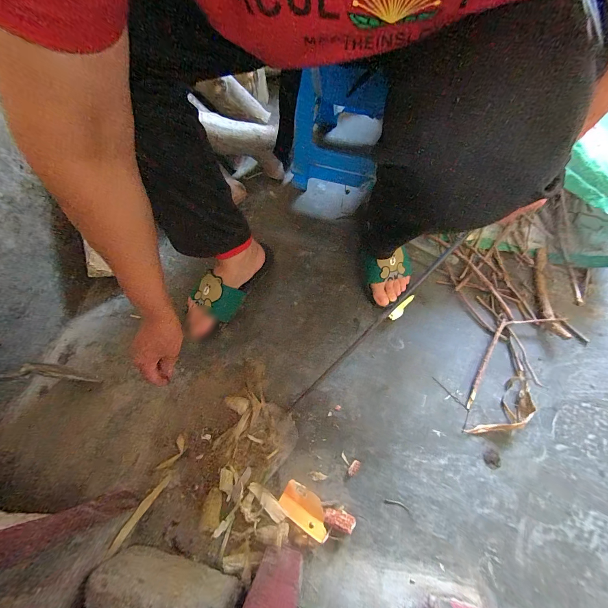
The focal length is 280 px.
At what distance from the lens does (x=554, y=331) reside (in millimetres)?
538

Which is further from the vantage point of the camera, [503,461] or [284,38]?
[503,461]

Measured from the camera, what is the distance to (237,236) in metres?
0.490

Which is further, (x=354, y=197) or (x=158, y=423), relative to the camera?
(x=354, y=197)

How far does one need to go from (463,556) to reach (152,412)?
54.3 centimetres

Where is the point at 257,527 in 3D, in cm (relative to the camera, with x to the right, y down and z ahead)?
(-6.9, 32.8, 41.1)

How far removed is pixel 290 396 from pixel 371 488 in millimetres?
191

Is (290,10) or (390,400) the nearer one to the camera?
(290,10)

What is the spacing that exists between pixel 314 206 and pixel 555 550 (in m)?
0.755

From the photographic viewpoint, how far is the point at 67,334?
0.565 metres

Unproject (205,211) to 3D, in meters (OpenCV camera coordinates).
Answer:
(-0.153, -0.143, 0.434)

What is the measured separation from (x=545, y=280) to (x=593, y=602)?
1.669 feet

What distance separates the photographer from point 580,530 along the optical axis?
0.427m

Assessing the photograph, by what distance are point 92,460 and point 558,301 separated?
909 mm

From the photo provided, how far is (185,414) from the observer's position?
50.0cm

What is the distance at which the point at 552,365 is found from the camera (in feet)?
1.724

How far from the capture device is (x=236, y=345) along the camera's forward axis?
1.830 feet

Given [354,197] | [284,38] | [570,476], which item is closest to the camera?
[284,38]

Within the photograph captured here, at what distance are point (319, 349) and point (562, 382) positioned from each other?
43.8 centimetres

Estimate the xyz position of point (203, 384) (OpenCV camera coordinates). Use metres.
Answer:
(-0.189, 0.151, 0.525)

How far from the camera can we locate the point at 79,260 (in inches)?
22.56

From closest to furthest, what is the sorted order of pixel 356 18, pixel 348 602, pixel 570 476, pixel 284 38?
pixel 356 18 < pixel 284 38 < pixel 348 602 < pixel 570 476

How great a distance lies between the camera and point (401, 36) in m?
0.215
